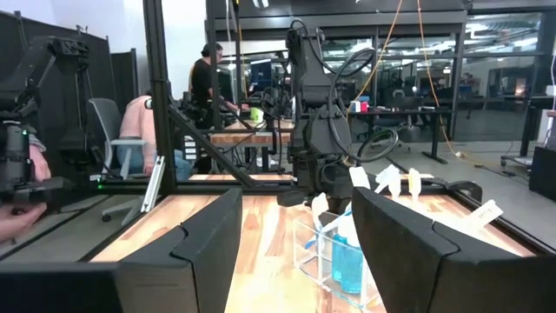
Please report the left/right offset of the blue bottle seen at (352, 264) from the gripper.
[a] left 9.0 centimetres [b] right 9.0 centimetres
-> b
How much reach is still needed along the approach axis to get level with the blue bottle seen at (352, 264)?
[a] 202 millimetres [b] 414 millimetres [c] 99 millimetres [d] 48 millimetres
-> a
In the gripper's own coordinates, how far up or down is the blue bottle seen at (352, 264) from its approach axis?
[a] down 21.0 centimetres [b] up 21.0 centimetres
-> a
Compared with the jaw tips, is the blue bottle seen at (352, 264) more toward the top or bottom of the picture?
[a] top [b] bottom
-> b
